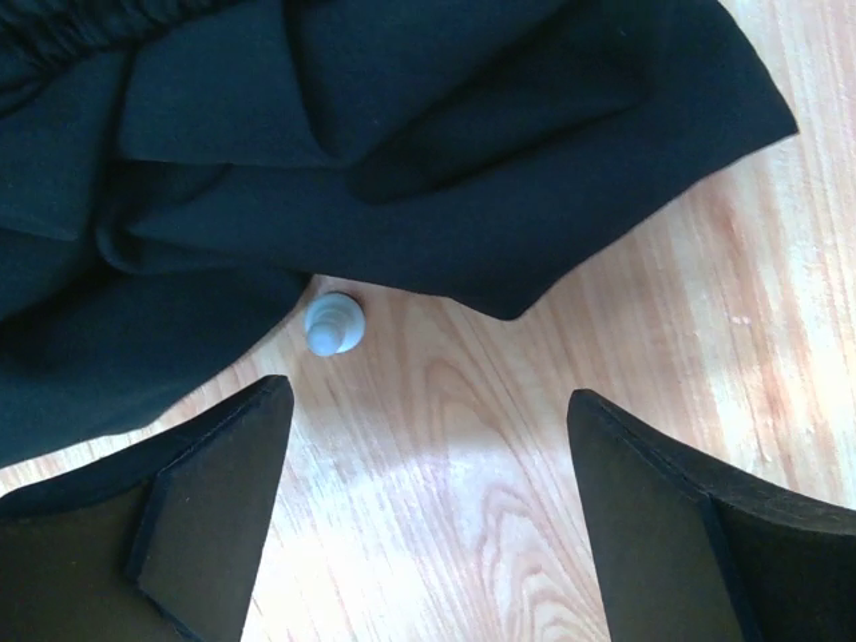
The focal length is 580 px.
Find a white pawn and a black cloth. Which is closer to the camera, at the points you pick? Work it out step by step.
White pawn: pixel (335, 314), depth ≈ 15.3 cm
Black cloth: pixel (134, 159), depth ≈ 10.2 cm
Compare the depths: 10.2 < 15.3
Closer: black cloth
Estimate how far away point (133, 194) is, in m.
0.108
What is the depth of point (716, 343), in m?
0.158
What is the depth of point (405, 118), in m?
0.089
